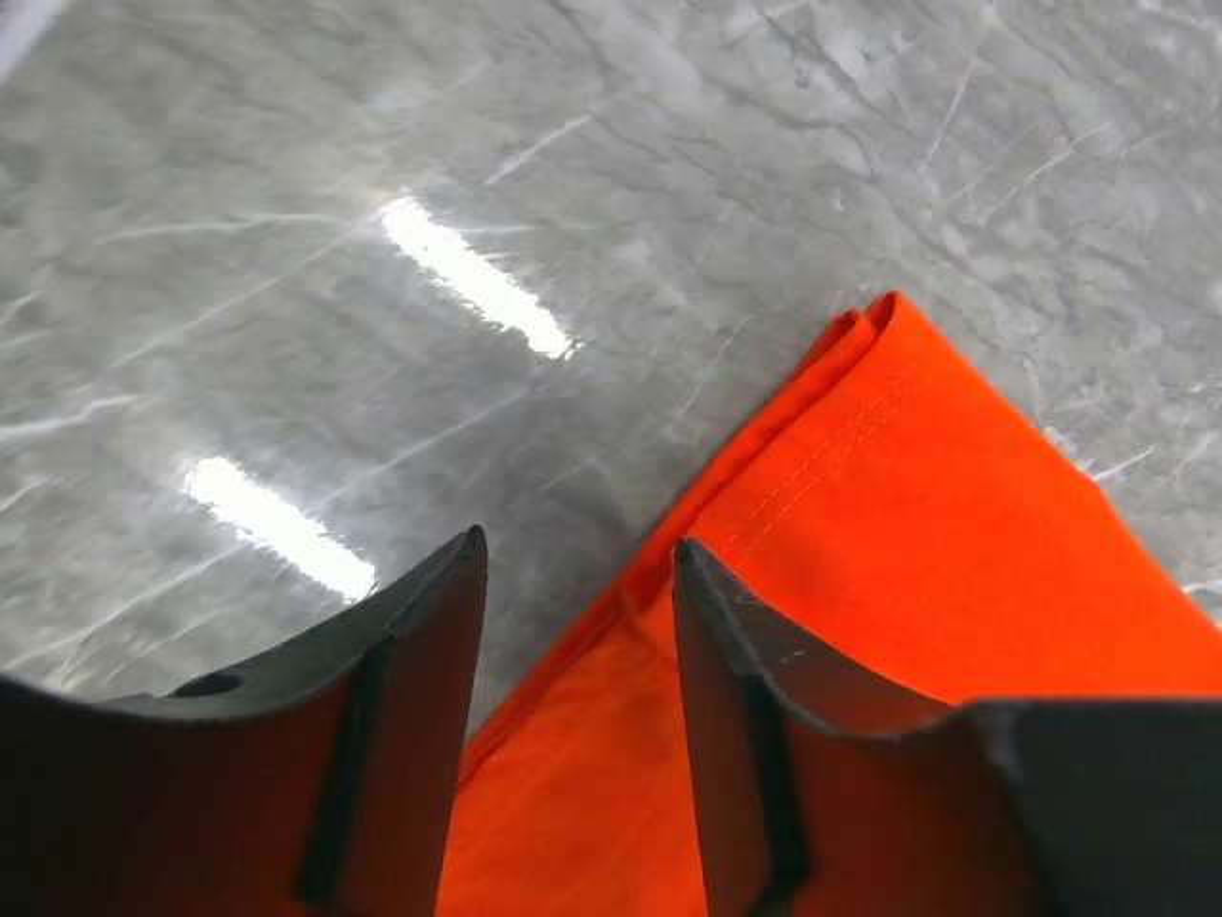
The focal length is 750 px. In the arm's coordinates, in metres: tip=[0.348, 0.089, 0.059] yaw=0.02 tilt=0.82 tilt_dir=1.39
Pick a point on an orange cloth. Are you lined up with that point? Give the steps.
Orange cloth: pixel (888, 505)
Spot straight below the gripper: (549, 516)
Gap right in the picture ≈ 0.095 m
Gap up in the picture ≈ 0.002 m
Picture right, in the arm's axes = (cos(yaw), sin(yaw)) = (cos(0.02), sin(0.02)) = (1.000, 0.020)
Picture up, in the arm's axes = (-sin(yaw), cos(yaw)) = (-0.020, 1.000)
Move = gap right × picture right + gap up × picture up = 0.095 × (1.000, 0.020) + 0.002 × (-0.020, 1.000) = (0.095, 0.004) m
Goal = tip + move = (0.348, 0.089) + (0.095, 0.004) = (0.443, 0.093) m
Length of the move = √(0.095² + 0.004²) = 0.095 m
Lined up (within 0.02 m)? 0.095 ≥ 0.02, so no
